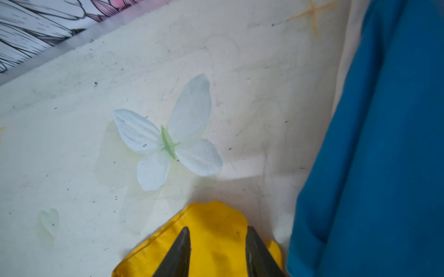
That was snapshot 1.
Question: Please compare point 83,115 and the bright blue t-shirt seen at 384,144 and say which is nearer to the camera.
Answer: bright blue t-shirt seen at 384,144

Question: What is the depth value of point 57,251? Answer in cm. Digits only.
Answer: 19.1

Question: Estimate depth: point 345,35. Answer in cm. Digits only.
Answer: 10.5

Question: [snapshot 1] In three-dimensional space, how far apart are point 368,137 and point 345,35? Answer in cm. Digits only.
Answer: 7.7

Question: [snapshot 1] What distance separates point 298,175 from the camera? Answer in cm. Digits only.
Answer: 11.8

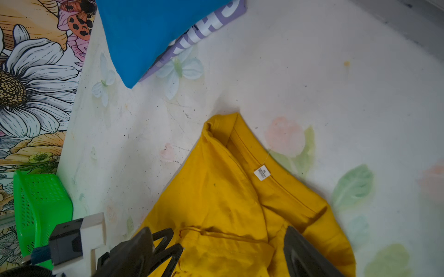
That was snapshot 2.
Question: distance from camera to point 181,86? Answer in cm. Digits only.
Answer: 25.1

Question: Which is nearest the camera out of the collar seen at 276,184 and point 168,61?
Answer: collar seen at 276,184

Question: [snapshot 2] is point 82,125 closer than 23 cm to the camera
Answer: nope

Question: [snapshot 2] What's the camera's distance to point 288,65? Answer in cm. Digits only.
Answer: 17.1

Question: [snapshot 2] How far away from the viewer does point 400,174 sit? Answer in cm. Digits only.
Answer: 13.6

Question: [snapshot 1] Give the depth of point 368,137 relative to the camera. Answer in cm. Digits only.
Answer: 7.0

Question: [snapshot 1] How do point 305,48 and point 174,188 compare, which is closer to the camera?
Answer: point 305,48

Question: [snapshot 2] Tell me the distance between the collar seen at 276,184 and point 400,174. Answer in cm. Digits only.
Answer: 10.6

